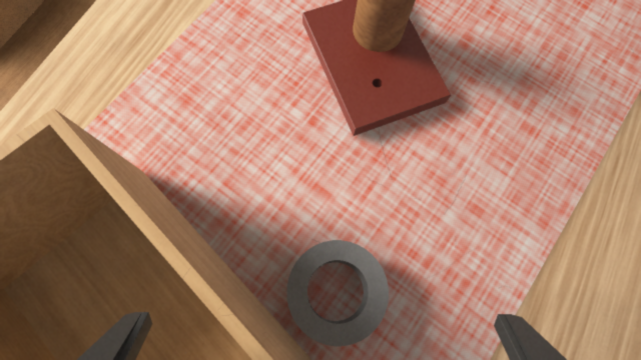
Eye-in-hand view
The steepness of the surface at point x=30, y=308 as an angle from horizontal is 0°.
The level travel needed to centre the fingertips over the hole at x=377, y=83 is 0.140 meters.
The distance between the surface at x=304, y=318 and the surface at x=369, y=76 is 0.151 meters.
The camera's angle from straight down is 16°.
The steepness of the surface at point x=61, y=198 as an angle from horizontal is 90°.
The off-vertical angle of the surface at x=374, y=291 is 88°.
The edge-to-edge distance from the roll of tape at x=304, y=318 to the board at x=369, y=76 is 0.069 meters.
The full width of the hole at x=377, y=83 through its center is 0.007 meters.
